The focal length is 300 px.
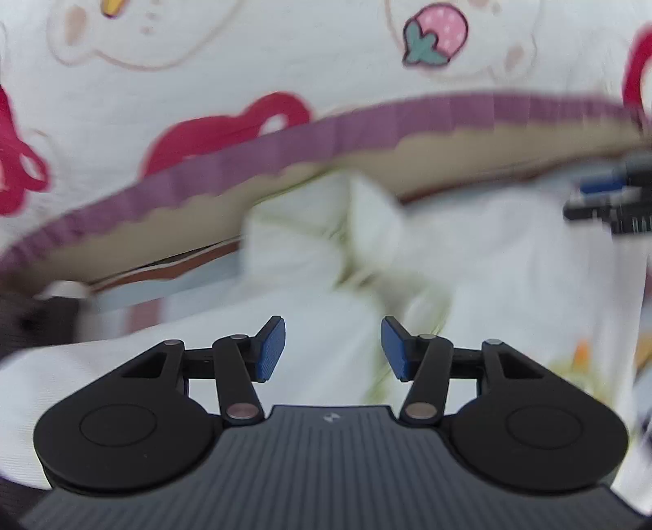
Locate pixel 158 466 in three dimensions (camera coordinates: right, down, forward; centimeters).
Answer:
(-3.4, 4.1, 4.2)

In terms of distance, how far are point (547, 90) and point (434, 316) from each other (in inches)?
13.35

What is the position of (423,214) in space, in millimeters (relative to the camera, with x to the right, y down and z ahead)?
(102, -50, 322)

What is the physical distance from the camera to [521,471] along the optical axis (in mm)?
40

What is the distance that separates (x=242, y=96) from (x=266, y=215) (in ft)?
0.403

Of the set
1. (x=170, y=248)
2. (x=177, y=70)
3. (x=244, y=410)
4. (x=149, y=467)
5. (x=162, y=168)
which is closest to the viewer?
(x=149, y=467)

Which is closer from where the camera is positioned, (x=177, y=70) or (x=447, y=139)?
(x=177, y=70)

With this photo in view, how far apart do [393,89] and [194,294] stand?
309 mm

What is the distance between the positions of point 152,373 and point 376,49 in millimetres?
299

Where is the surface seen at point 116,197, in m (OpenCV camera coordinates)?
(-0.252, -0.073, 0.289)

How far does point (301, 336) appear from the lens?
0.248 m

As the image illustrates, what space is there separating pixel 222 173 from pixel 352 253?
0.165 metres

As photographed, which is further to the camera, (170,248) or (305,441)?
(170,248)

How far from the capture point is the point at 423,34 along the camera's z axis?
0.744 ft

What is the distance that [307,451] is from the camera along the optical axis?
51 mm

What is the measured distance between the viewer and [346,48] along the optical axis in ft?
0.761

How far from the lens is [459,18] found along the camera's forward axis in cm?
21.3

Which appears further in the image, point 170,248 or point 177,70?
point 170,248

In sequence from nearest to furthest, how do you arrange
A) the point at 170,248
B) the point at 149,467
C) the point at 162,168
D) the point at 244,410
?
the point at 149,467 → the point at 244,410 → the point at 162,168 → the point at 170,248

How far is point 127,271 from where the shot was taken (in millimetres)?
365

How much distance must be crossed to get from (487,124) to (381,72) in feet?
0.514

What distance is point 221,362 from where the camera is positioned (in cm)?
8.2

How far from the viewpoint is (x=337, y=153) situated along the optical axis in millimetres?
318
